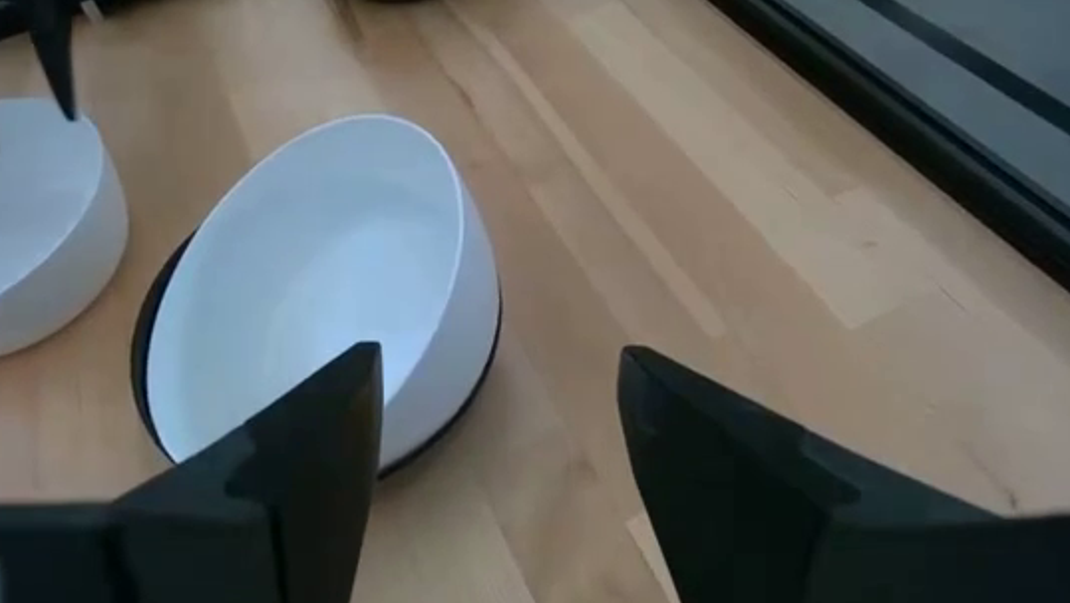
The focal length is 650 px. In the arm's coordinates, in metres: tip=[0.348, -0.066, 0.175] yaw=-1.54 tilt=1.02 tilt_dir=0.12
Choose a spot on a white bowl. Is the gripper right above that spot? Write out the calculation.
White bowl: pixel (335, 261)
Where the gripper would land: (540, 601)
Gap right in the image: about -0.084 m
Gap up in the image: about 0.138 m
Image right, in the arm's axes = (cos(yaw), sin(yaw)) = (cos(-1.54), sin(-1.54)) = (0.031, -1.000)
Image up, in the arm's axes = (-sin(yaw), cos(yaw)) = (1.000, 0.031)
Move = gap right * image right + gap up * image up = -0.084 * (0.031, -1.000) + 0.138 * (1.000, 0.031) = (0.135, 0.088) m
Goal = tip + move = (0.348, -0.066) + (0.135, 0.088) = (0.483, 0.022) m
Length of the move = sqrt(0.135^2 + 0.088^2) = 0.161 m
Lined up (within 0.02 m)? 0.161 >= 0.02, so no
